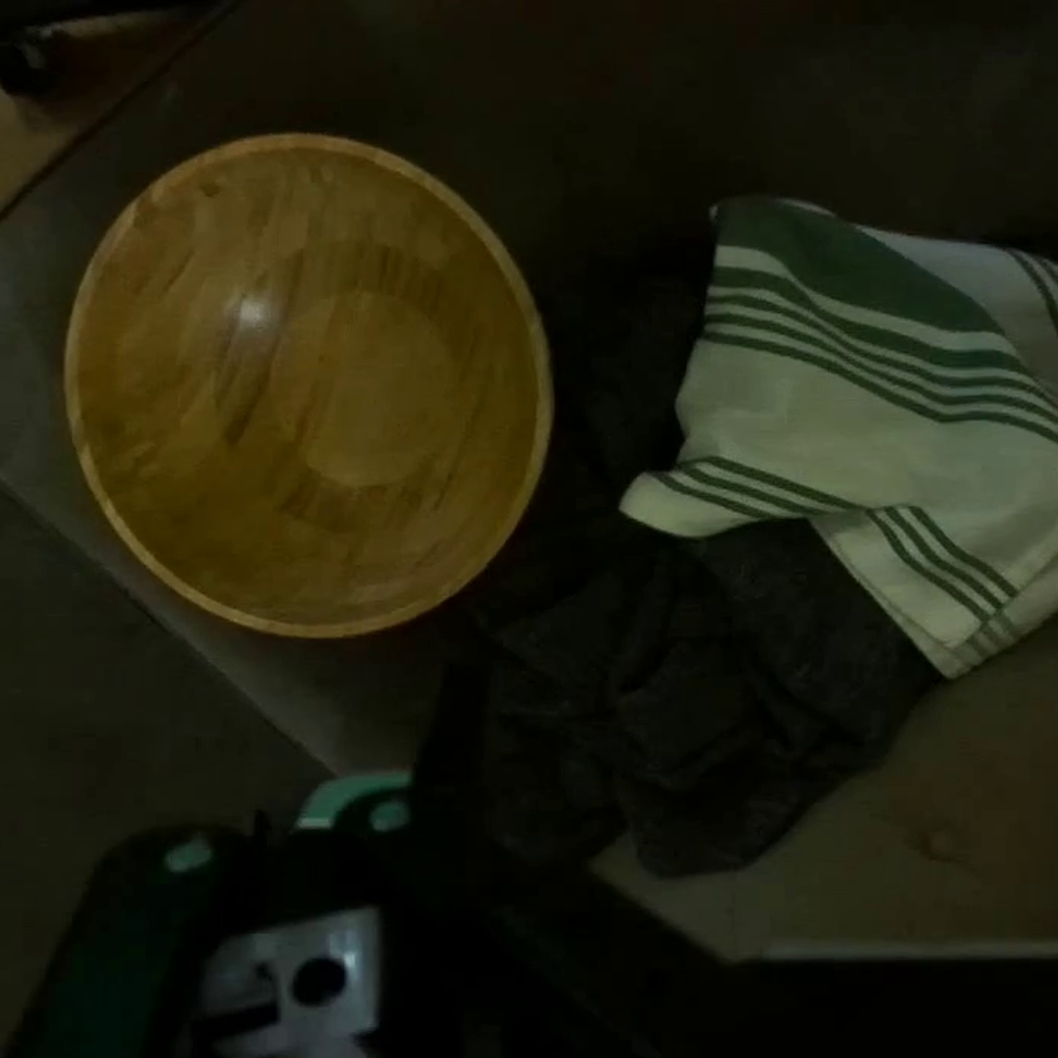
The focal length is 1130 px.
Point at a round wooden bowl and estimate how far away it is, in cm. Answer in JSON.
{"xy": [312, 396], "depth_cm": 75.8}
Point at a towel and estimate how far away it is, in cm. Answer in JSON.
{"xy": [899, 350], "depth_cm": 70.4}
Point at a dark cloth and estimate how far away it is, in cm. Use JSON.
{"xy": [714, 677], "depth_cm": 71.3}
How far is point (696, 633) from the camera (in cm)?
70.8
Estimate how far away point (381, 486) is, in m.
0.752
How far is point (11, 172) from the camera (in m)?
1.112
